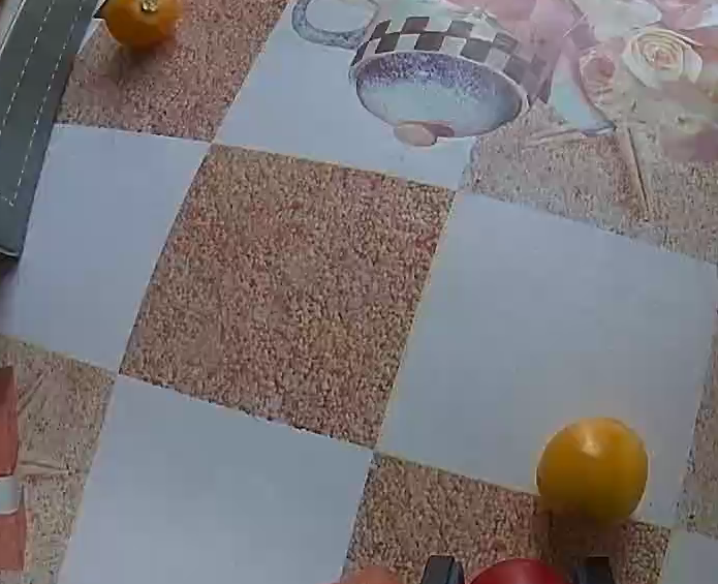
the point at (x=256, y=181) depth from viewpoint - 15.7 centimetres
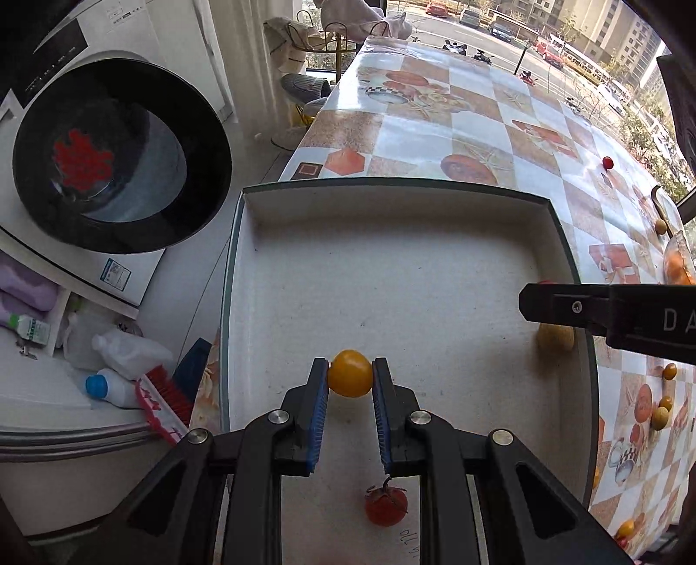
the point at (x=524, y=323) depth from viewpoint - 15.1 centimetres
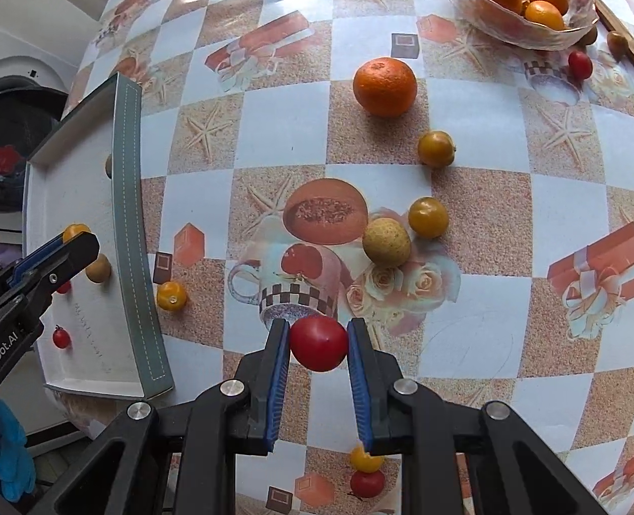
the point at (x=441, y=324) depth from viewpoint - 16.8 centimetres
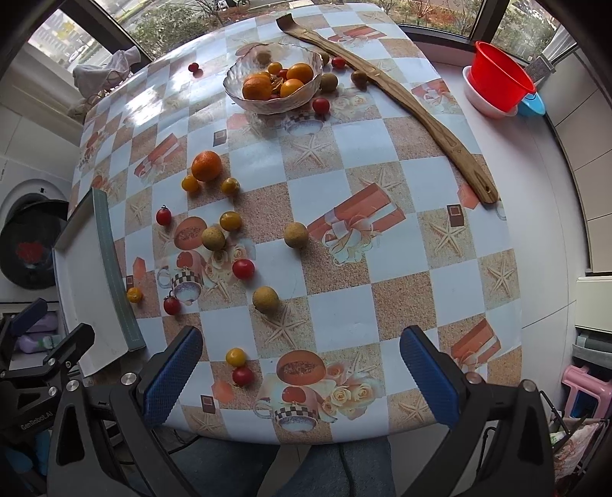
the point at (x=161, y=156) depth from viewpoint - 28.9 centimetres
